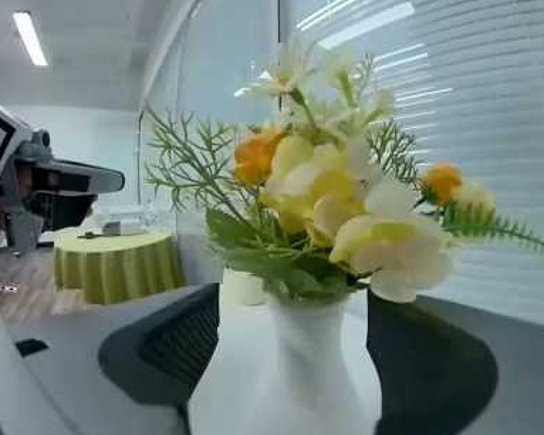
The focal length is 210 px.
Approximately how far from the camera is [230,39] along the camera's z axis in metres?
0.654

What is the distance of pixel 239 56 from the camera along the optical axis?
24.39 inches

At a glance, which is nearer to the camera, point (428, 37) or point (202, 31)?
point (428, 37)

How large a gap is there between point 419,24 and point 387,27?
0.198ft

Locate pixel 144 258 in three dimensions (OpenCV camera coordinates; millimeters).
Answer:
(-688, 235, 1099)

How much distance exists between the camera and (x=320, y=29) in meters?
0.353

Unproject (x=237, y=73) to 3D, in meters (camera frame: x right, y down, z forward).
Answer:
(-0.129, -0.496, 0.642)

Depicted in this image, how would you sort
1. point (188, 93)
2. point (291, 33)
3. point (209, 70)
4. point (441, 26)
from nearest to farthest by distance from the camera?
point (441, 26) < point (291, 33) < point (209, 70) < point (188, 93)

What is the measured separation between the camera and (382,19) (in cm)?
24.7

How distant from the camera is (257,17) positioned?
0.512 meters

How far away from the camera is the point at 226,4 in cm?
66.0

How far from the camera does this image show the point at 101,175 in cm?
21.8

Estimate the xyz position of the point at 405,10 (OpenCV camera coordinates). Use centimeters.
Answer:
(21.9, -33.5, 21.2)

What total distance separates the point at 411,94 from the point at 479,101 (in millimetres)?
104

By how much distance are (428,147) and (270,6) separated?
2.018ft

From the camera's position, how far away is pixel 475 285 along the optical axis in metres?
0.236

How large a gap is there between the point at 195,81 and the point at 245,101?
0.577 m

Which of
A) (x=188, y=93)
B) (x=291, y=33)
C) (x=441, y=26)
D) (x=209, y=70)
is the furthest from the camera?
(x=188, y=93)

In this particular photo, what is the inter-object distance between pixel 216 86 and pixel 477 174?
35.80 inches

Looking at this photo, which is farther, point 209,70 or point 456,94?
point 209,70

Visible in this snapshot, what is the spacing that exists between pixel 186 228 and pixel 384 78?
1226mm

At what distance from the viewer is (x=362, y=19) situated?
27.5cm
